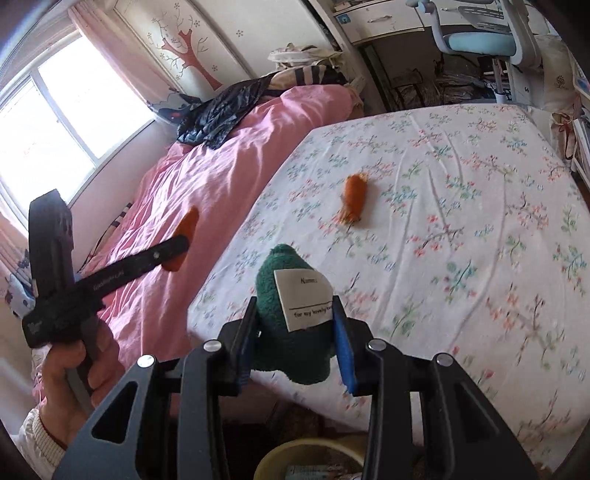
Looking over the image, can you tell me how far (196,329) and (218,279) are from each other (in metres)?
0.078

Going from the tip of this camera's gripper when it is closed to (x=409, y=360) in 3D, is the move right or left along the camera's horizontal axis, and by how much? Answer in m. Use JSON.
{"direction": "right", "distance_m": 0.041}

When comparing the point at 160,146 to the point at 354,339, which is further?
the point at 160,146

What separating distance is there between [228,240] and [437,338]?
1.074 ft

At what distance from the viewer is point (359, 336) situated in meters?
0.080

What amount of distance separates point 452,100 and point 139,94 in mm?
1954

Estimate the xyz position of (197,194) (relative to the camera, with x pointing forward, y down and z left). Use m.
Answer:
(0.420, -0.109, 0.197)

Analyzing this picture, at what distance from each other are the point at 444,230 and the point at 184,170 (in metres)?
0.729

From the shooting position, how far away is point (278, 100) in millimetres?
657

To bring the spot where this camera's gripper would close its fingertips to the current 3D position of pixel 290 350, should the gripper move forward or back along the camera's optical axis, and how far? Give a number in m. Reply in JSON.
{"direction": "back", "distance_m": 0.036}

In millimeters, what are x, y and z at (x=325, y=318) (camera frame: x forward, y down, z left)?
(103, 33, -15)

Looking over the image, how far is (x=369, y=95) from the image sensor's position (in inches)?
39.24

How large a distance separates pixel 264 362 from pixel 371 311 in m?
0.110

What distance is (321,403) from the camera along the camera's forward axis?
14.6cm

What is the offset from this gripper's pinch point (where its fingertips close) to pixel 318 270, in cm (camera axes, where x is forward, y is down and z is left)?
(10.5, -1.4, -2.3)

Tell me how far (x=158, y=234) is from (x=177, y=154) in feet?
3.225

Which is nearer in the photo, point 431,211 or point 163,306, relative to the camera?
point 431,211

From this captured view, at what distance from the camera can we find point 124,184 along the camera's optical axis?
1147 mm

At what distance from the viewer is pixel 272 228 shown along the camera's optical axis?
0.323m

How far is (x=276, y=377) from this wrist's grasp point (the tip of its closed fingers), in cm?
9.3

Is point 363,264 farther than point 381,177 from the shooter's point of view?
No

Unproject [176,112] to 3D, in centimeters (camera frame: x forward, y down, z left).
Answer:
(112.6, -87.6, 76.4)

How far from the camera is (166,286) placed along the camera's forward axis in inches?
12.66

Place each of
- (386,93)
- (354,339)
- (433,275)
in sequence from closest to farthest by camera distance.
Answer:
(354,339) → (433,275) → (386,93)

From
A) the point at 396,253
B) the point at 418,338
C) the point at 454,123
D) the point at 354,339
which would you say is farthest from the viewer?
the point at 454,123

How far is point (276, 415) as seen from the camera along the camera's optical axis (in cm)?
47.3

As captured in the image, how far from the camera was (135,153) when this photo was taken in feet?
3.861
